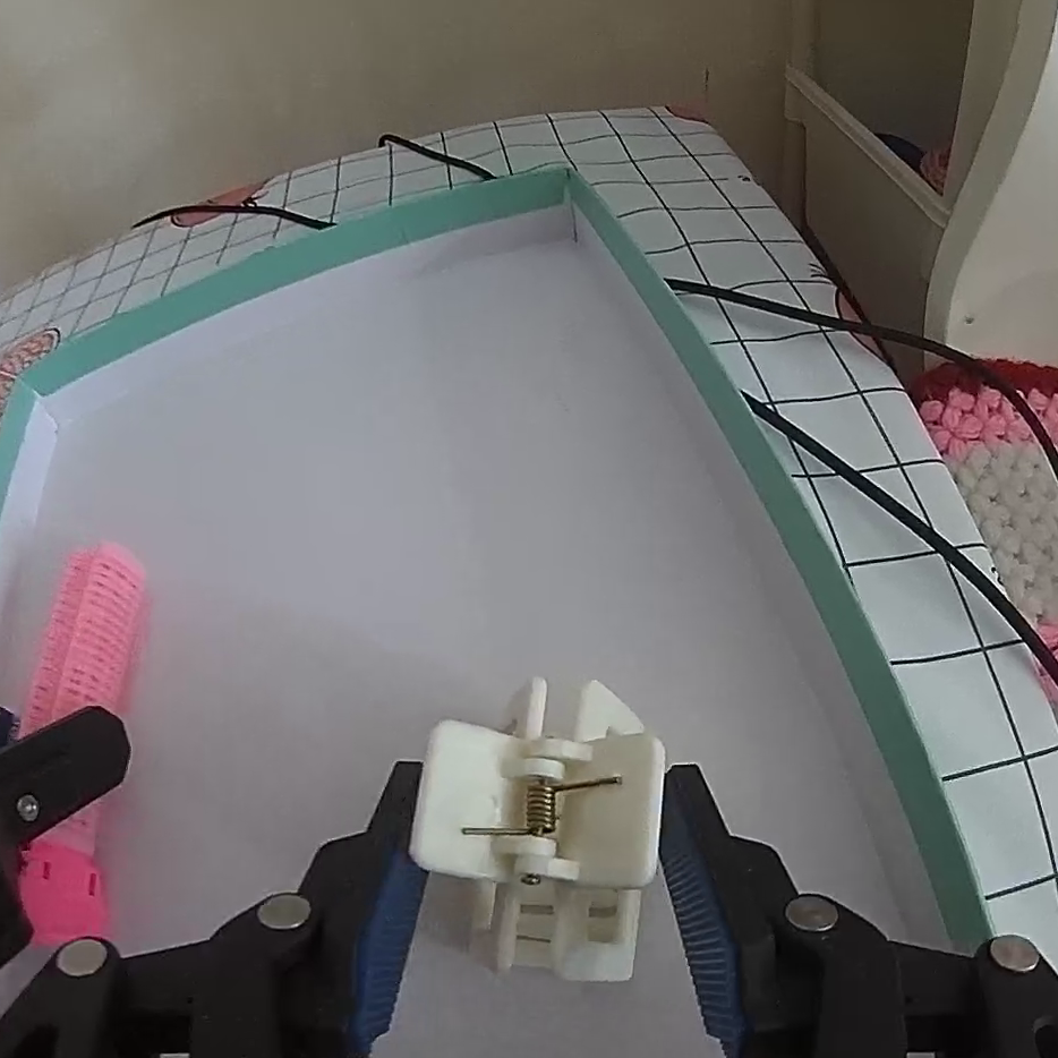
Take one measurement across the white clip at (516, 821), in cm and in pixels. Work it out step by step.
True span ~ 3.4 cm
Opposite edges: (416, 809), (657, 839)
Span in the image = sqrt((657 - 416)**2 + (839 - 809)**2) = 243 px
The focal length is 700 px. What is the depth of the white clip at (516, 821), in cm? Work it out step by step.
Distance = focal length * true span / span in the image = 700 * 3.4 / 243 = 9.8 cm
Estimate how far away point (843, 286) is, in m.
0.383
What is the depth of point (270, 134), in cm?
35.4
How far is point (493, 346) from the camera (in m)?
0.207
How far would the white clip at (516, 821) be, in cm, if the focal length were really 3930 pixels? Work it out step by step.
Distance = focal length * true span / span in the image = 3930 * 3.4 / 243 = 55.0 cm
